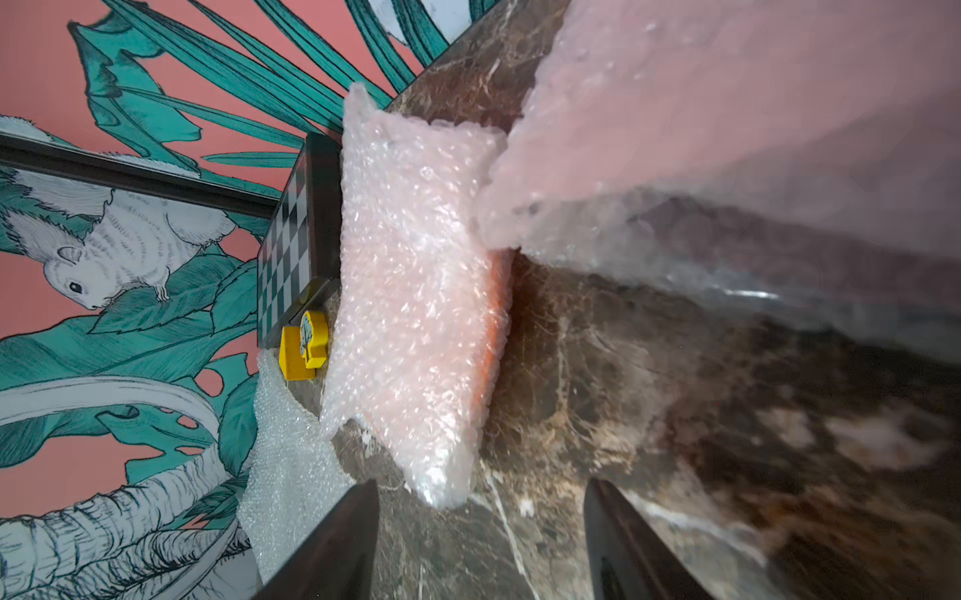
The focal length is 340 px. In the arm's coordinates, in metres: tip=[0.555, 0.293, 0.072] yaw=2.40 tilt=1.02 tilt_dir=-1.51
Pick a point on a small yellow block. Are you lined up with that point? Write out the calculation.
Small yellow block: pixel (295, 369)
Spot straight below the gripper: (575, 469)
Error right in the image: about -0.325 m
Error up in the image: about 0.032 m
Image right, in the arm's axes = (cos(yaw), sin(yaw)) = (cos(2.40), sin(2.40)) = (-0.737, 0.675)
Image up, in the arm's axes = (-sin(yaw), cos(yaw)) = (-0.675, -0.737)
Move = error right * image right + error up * image up = -0.325 * (-0.737, 0.675) + 0.032 * (-0.675, -0.737) = (0.218, -0.243) m
Target = tip + move = (0.555, 0.293) + (0.218, -0.243) = (0.773, 0.050) m
Distance to move = sqrt(0.218^2 + (-0.243)^2) = 0.326 m
Lined up (within 0.02 m)? 0.326 >= 0.02, so no
